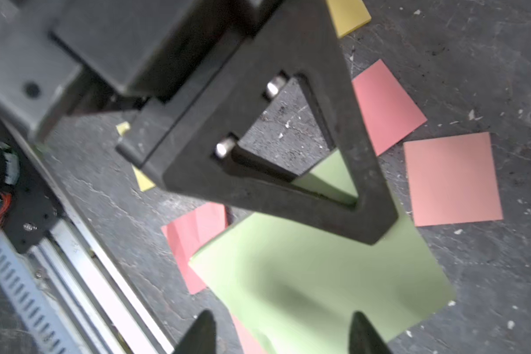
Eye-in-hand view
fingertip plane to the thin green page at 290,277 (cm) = 1.9
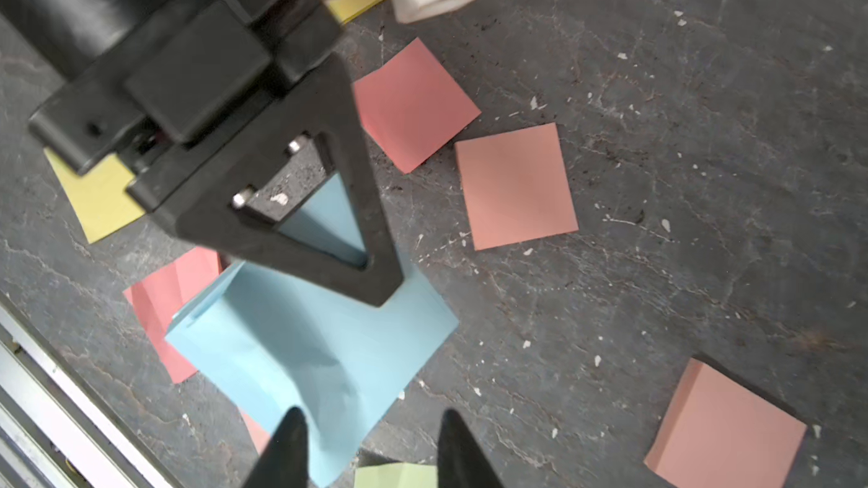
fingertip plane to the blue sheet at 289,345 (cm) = 4.4
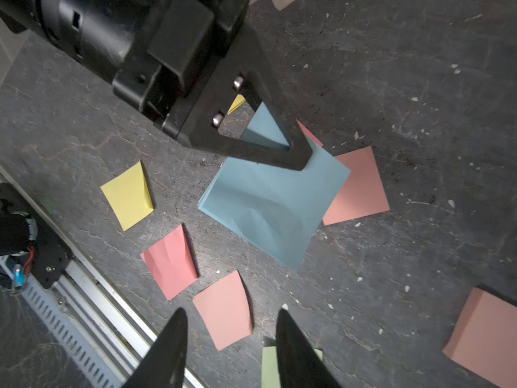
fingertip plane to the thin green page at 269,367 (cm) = 9.7
